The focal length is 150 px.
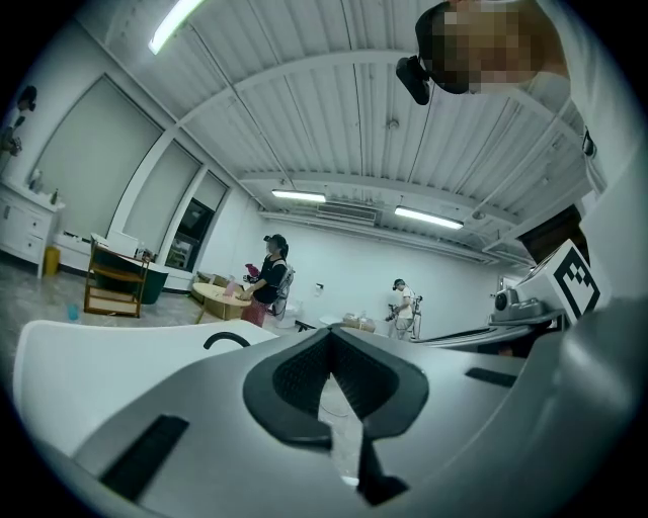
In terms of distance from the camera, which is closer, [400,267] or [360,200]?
[360,200]

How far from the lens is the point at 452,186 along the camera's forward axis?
1768 mm

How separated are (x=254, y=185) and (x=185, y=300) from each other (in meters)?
2.924

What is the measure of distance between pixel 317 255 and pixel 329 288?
87.6cm

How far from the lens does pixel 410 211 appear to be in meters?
2.196

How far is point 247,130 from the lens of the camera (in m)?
1.761

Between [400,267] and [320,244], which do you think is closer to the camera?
[400,267]

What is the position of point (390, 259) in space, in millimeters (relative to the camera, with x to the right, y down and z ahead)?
(1496, 47, 3431)

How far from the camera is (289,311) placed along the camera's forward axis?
9.647ft

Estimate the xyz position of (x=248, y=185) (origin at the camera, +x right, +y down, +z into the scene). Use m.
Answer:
(-1.837, -1.701, 3.191)

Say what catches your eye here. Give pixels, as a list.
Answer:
- tub [91, 354]

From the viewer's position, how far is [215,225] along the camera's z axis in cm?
283.4

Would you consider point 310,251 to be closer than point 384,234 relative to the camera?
No

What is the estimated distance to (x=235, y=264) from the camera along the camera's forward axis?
11.716ft

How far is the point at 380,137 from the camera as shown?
148.3cm

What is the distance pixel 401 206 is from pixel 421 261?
1747 millimetres

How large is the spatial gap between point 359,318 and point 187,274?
11.615 ft

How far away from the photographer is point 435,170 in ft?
5.404
